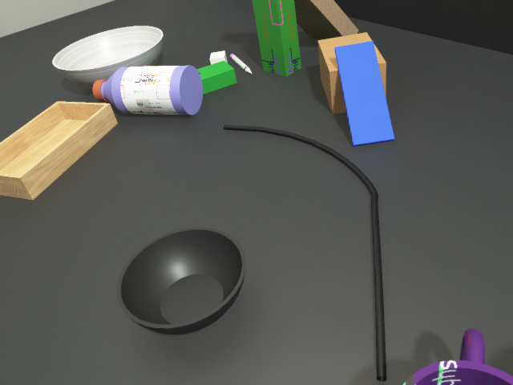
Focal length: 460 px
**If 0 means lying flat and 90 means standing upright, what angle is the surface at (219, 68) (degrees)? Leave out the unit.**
1

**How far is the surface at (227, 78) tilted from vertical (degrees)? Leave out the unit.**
0

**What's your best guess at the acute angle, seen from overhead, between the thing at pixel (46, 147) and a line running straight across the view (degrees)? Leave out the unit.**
69

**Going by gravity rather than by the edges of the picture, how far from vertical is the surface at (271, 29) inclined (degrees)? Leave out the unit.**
0

